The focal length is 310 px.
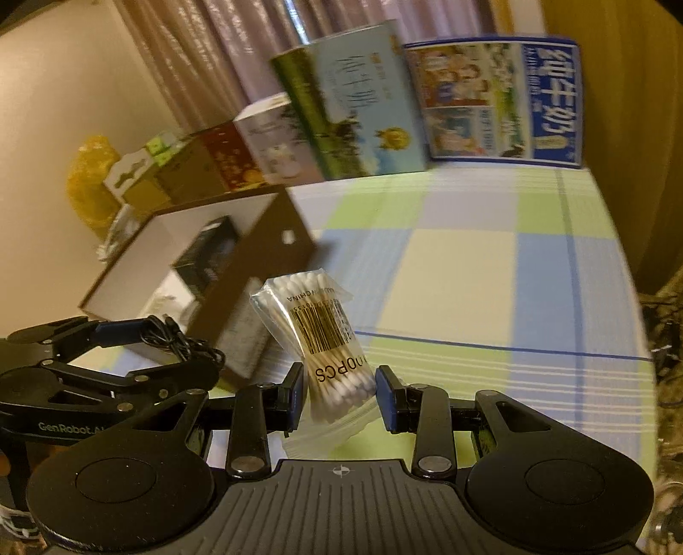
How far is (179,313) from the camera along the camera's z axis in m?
0.478

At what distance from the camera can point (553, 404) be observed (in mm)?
232

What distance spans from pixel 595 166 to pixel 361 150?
497 mm

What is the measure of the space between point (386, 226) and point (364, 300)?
0.137 meters

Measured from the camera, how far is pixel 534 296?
1.011 feet

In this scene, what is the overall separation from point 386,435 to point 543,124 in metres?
0.508

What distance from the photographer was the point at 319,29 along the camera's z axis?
1.029 m

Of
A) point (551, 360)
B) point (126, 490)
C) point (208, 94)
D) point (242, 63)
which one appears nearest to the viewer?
point (126, 490)

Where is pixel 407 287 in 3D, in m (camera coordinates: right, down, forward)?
(0.081, -0.011, 0.379)

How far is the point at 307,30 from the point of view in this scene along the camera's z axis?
103.6cm

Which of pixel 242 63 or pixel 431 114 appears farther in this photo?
pixel 242 63

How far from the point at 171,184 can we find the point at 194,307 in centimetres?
95.7

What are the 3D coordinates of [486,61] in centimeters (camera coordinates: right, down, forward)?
(22.1, -35.5, 35.0)

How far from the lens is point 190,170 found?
124.4 cm

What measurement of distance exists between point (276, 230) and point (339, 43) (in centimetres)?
31.1

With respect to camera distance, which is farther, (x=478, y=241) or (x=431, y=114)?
(x=431, y=114)

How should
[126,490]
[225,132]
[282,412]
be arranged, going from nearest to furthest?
1. [126,490]
2. [282,412]
3. [225,132]

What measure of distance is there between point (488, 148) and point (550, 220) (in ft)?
0.624

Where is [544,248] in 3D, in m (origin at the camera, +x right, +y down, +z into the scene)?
(0.257, -0.060, 0.342)

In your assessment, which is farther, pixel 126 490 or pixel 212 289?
pixel 212 289

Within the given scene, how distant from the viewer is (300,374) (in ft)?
0.409

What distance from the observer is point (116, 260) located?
0.485 m

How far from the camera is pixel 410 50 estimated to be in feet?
1.266
